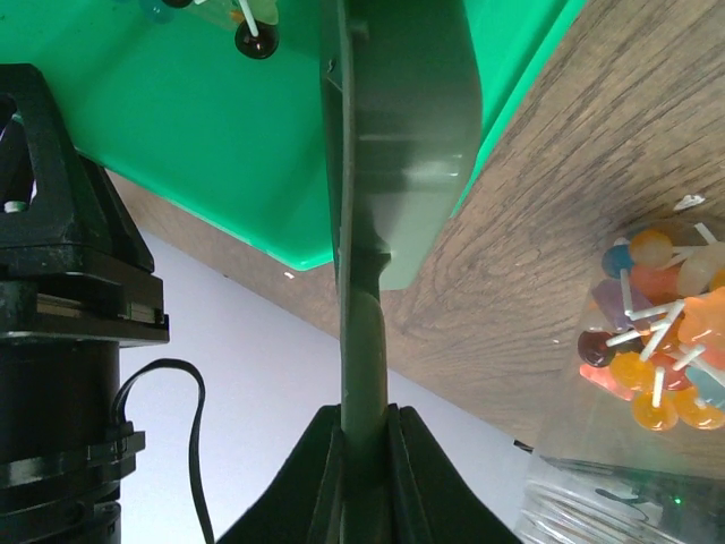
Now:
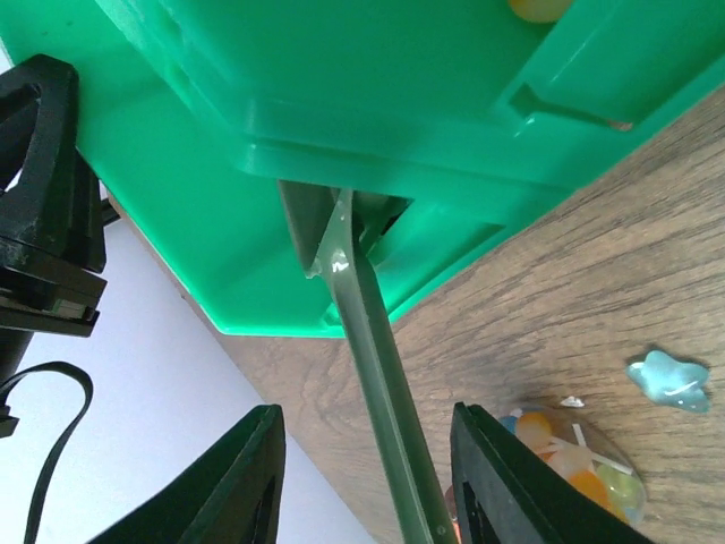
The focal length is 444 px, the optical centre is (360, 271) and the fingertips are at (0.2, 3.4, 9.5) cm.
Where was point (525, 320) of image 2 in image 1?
[613, 132]
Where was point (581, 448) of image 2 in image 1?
[712, 245]
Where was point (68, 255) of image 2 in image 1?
[117, 255]
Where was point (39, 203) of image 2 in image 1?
[67, 199]
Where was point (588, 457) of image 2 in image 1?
[724, 251]
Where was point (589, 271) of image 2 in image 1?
[693, 30]
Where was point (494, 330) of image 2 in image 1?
[577, 160]
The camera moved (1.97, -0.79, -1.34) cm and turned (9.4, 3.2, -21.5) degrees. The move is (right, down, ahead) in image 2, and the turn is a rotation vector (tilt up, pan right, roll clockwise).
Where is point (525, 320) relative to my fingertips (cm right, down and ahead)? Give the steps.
In image 1: (613, 132)
Lens distortion: small
With the camera's turn undone = (613, 132) rotated by (-9.4, -3.2, 21.5) degrees = (595, 302)
Parallax in x = 595 - 525 = 70 px
Pixels from centre = 595 - 360 = 235 px
Depth = (focal length × move right - pixels from centre × move ahead) / parallax = (444 × 1.97 - 235 × (-1.34)) / 70 = (874.68 - (-314.9)) / 70 = 1189.58 / 70 = 17.0 cm
Right of the camera = (x - centre x) × depth / focal length = (525 - 360) × 17.0 / 444 = 6.3 cm
Down from the camera = (y - centre y) × depth / focal length = (320 - 271) × 17.0 / 444 = 1.9 cm
Offset = (right, down, depth) - fingertips = (6.3, 1.9, 17.0) - (0.2, 3.4, 9.5) = (6.1, -1.5, 7.5) cm
Between the fingers? no
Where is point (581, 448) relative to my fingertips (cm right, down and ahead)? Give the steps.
In image 1: (712, 245)
Lens distortion: small
With the camera's turn undone = (712, 245) rotated by (-9.4, -3.2, 21.5) degrees = (655, 441)
Parallax in x = 655 - 581 = 74 px
Pixels from centre = 655 - 360 = 295 px
Depth = (focal length × move right - pixels from centre × move ahead) / parallax = (444 × 1.97 - 295 × (-1.34)) / 74 = (874.68 - (-395.3)) / 74 = 1269.98 / 74 = 17.2 cm
Right of the camera = (x - centre x) × depth / focal length = (581 - 360) × 17.2 / 444 = 8.6 cm
Down from the camera = (y - centre y) × depth / focal length = (448 - 271) × 17.2 / 444 = 6.9 cm
Offset = (right, down, depth) - fingertips = (8.6, 6.9, 17.2) - (0.2, 3.4, 9.5) = (8.4, 3.5, 7.7) cm
Between the fingers? no
